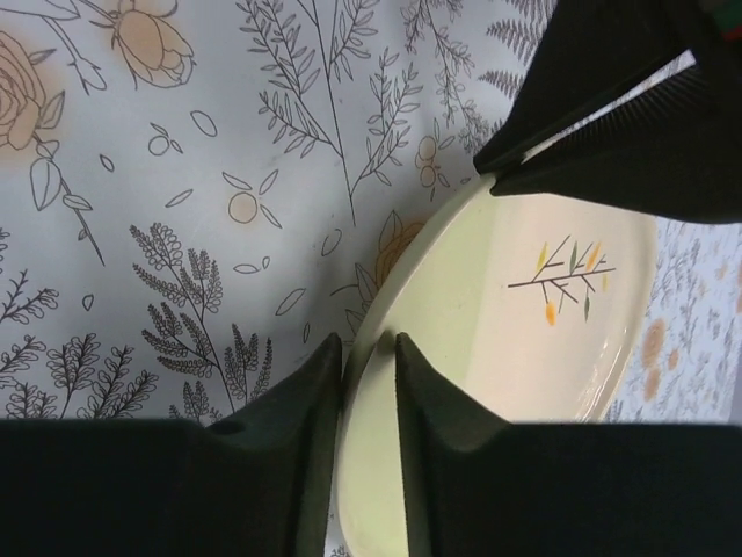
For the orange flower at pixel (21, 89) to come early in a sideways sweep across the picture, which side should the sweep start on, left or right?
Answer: left
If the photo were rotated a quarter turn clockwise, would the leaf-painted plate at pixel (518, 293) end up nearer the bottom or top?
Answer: bottom
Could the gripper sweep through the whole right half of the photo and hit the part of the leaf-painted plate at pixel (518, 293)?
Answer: yes
